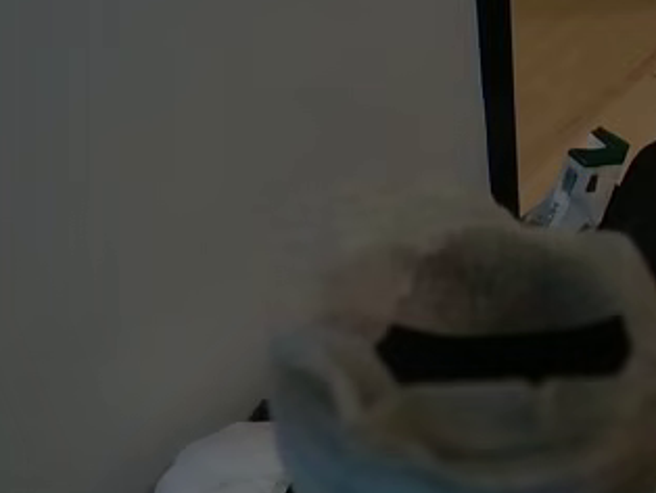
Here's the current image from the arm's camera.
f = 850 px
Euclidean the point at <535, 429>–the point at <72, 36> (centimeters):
33
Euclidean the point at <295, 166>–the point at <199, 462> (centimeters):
19
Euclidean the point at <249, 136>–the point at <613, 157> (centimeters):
34
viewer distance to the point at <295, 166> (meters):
0.52
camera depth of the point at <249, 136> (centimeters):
48
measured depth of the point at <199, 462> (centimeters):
53
